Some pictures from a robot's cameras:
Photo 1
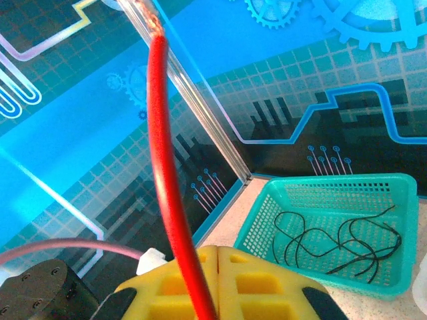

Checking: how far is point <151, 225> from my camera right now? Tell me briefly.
That's 83.5 centimeters.
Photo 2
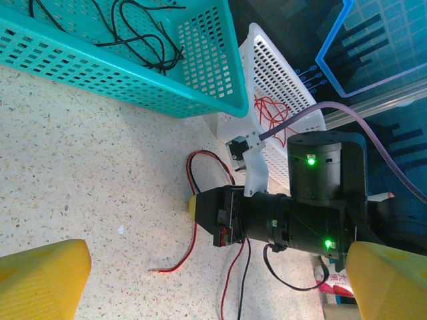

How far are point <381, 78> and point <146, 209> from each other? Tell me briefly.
Best guess: 75.6 centimeters.
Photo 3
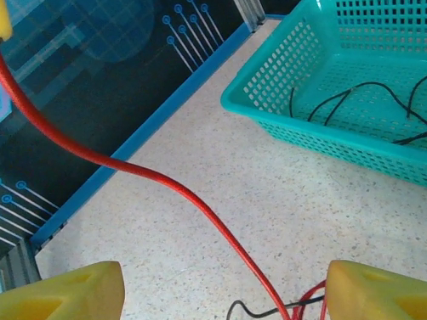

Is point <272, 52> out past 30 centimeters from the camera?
Yes.
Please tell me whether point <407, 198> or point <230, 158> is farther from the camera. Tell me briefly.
Point <230, 158> is further.
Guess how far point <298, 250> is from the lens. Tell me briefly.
39.2 centimeters, roughly.
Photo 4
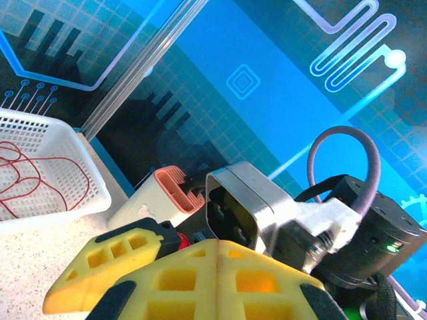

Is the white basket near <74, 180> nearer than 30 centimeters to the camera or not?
No.
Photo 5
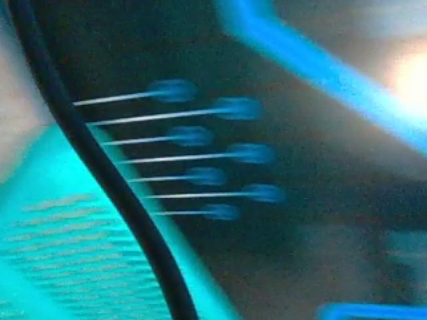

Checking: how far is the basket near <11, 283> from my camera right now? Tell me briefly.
30.3 centimeters, roughly.
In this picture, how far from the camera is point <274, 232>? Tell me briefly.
Maybe 39.8 centimeters.
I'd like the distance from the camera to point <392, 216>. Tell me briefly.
Around 35.2 centimeters.
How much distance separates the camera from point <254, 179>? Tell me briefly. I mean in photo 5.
It's about 36.6 centimeters away.
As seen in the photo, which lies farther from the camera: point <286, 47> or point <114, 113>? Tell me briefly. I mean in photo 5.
Point <114, 113> is farther.
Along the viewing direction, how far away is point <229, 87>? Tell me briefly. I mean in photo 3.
Point <229, 87> sits about 47.3 centimeters away.
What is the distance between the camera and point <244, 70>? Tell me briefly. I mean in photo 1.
It's about 68.0 centimeters away.
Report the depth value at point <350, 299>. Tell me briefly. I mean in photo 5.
Estimated at 42.4 centimeters.
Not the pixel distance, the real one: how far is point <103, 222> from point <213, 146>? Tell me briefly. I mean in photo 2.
Roughly 23.9 centimeters.
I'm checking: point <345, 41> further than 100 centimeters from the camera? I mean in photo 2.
No.
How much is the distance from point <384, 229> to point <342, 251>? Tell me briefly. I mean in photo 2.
Estimated: 4.0 centimeters.
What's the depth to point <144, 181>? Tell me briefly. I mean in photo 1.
Around 81.3 centimeters.
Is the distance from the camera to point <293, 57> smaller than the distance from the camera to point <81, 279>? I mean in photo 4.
No.
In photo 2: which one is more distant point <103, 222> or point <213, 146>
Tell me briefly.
I'd go with point <213, 146>.
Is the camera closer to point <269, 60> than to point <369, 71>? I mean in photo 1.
No.
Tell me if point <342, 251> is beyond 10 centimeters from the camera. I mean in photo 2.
Yes.
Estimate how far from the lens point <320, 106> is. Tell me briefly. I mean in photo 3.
Roughly 50.3 centimeters.
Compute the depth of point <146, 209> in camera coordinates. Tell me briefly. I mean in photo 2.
32.2 centimeters from the camera.
